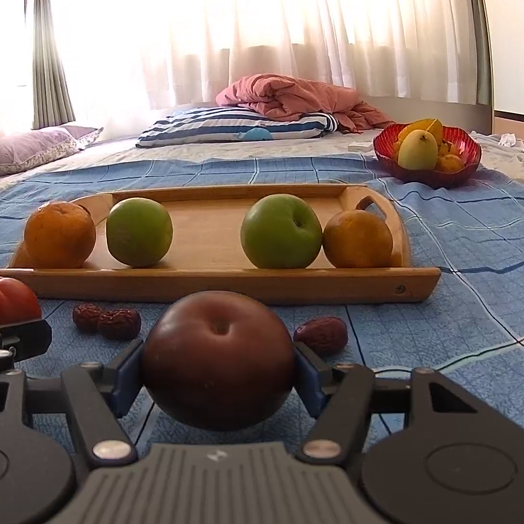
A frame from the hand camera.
Which is smaller in the real world: the dark brown fruit seen at (116, 323) or the dark red apple? -> the dark brown fruit
In the picture, would the dark brown fruit seen at (116, 323) be moved right or left to get to the dark red apple? -> right
To bring the wooden tray seen at (205, 258) over to the dark red apple, does the robot need to move it down or up in the image? -> down
